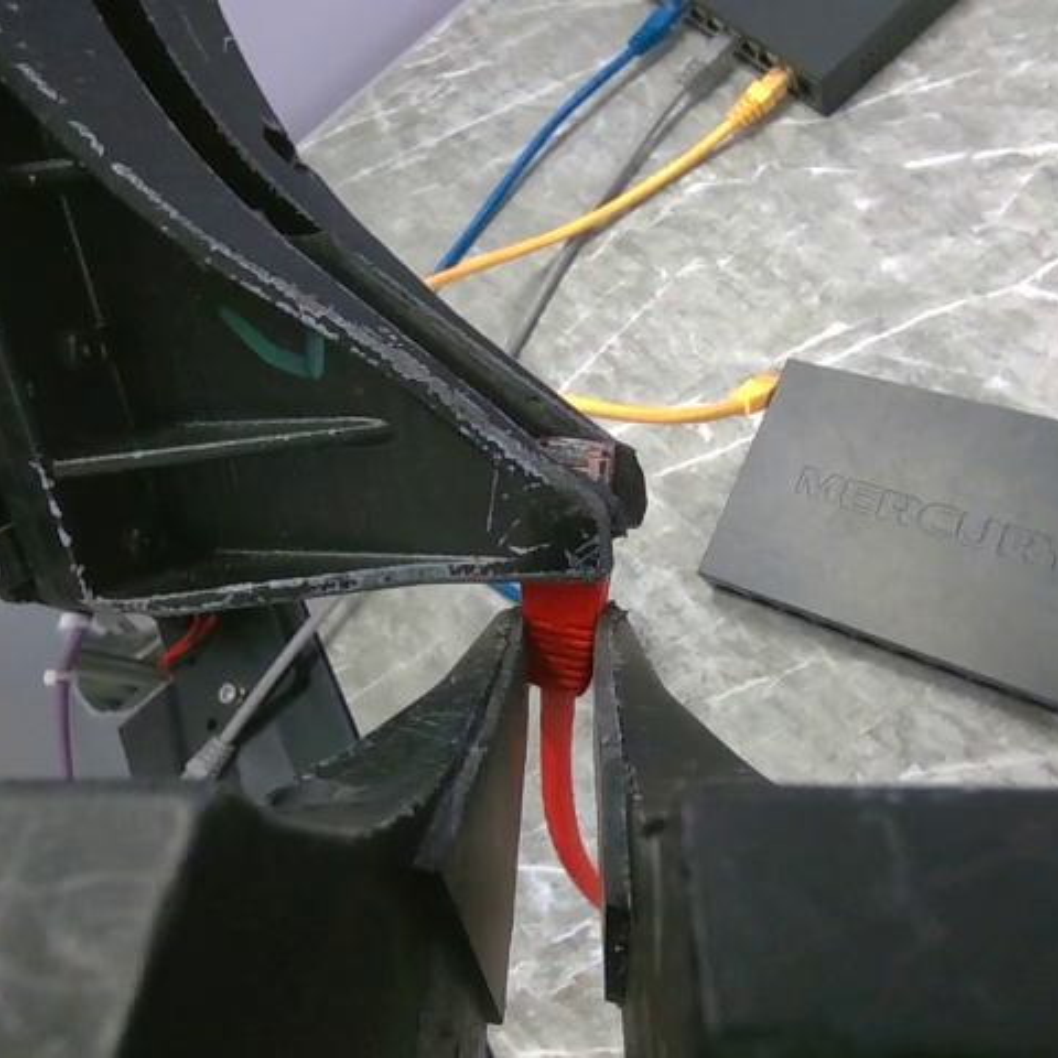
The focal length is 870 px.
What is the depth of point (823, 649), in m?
0.344
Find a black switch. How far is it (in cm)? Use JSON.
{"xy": [970, 563], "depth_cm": 30.9}
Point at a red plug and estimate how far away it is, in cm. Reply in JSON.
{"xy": [563, 624], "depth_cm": 14.1}
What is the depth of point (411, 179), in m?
0.524
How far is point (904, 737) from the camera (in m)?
0.322
